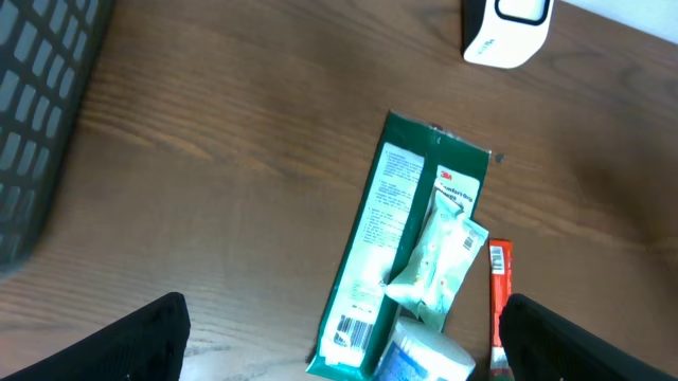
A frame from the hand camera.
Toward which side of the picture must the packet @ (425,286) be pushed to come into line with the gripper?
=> Left.
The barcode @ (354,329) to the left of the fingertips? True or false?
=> False.
